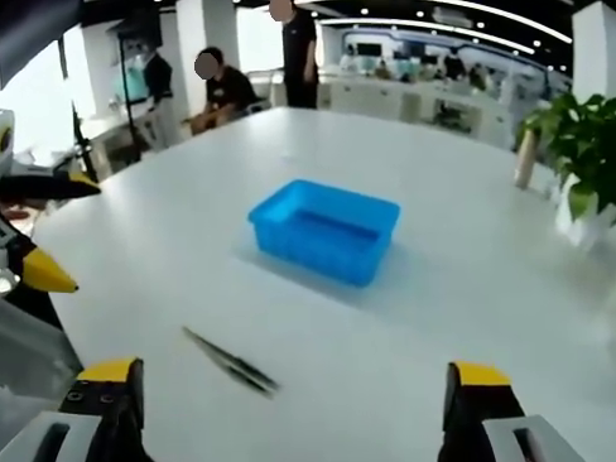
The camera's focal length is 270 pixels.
### Let me know the depth of point (179, 186). Measure in cm.
53.2 centimetres

### Which object lies further away from the lens, point (381, 33) or point (331, 264)?
point (381, 33)

### What's the distance to point (480, 183) from the camera position in cm?
52.7 centimetres

